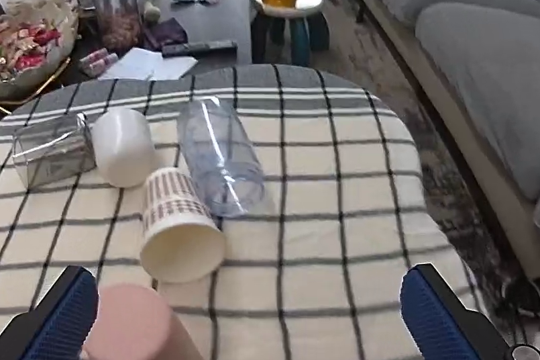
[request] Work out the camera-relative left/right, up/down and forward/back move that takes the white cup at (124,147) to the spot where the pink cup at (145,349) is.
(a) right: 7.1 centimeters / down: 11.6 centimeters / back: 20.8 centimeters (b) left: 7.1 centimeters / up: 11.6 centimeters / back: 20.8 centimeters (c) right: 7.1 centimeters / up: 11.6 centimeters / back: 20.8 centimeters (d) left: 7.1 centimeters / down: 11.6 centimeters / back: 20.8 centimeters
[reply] (a)
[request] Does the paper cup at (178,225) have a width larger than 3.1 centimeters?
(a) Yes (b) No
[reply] (a)
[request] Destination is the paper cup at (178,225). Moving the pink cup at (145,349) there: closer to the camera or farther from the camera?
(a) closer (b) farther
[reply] (b)
